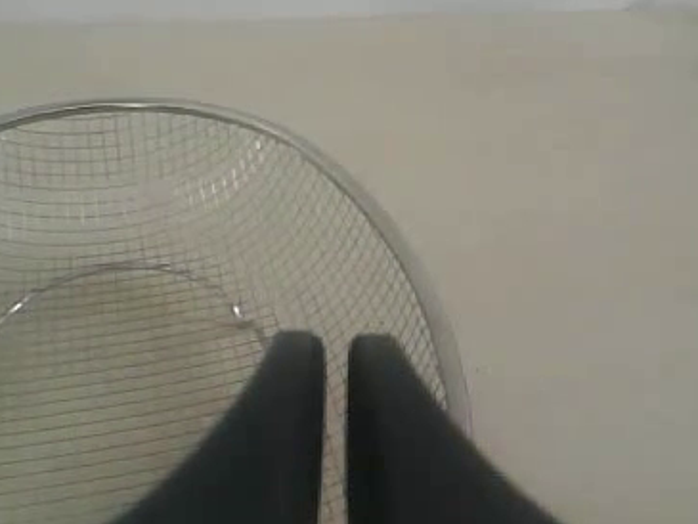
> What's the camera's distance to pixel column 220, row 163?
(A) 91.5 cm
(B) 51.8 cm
(B) 51.8 cm
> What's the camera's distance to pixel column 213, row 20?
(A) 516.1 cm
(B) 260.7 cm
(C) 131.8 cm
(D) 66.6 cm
(D) 66.6 cm
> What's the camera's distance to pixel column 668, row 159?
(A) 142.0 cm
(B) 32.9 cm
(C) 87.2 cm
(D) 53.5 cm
(D) 53.5 cm
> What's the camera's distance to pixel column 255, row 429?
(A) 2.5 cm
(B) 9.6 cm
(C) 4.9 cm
(B) 9.6 cm
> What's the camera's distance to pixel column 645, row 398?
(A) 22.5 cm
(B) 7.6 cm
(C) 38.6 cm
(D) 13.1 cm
(C) 38.6 cm
